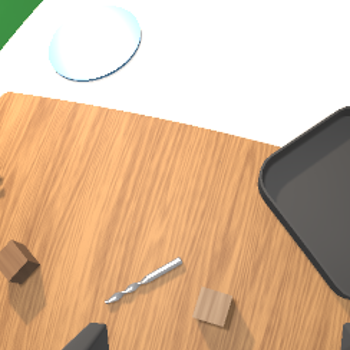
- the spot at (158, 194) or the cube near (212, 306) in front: The cube near (212, 306).
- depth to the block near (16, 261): 33.3 cm.
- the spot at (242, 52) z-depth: 40.8 cm.
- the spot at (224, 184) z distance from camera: 36.0 cm.
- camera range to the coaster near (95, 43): 42.9 cm.
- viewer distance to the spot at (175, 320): 32.6 cm.
